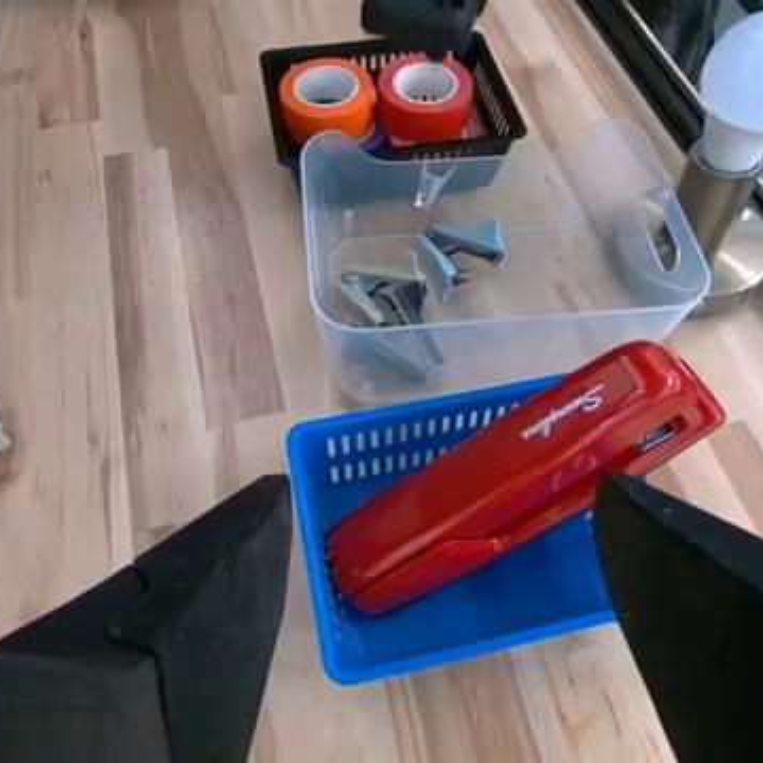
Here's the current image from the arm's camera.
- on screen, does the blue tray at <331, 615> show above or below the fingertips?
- The blue tray at <331, 615> appears below the fingertips in the 2D image.
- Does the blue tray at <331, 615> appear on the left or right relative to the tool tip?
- To reach the blue tray at <331, 615>, the hand has to go left.
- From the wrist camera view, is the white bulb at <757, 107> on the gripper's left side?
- no
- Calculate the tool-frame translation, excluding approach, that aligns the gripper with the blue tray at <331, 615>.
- The alignment correction needed for the blue tray at <331, 615> in the gripper frame is 3.4 cm to the left and 13.0 cm down.
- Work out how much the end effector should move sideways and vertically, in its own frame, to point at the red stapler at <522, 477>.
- To center the red stapler at <522, 477> on the tool axis, the gripper moves 3.9 cm to the right and 7.1 cm down.
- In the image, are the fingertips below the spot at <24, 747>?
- No.
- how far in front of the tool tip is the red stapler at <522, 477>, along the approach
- The gripper's remaining advance to be level with the red stapler at <522, 477> is 13.5 cm.
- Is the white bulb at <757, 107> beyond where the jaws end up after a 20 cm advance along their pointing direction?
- yes
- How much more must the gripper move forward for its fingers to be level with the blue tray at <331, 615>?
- The approach depth from the fingertips to the blue tray at <331, 615> is about 13.0 cm.
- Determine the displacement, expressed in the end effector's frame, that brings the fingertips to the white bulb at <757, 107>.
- The hand-frame displacement from the fingertips to the white bulb at <757, 107> is 16.6 cm to the right, 6.3 cm up and 26.1 cm forward.
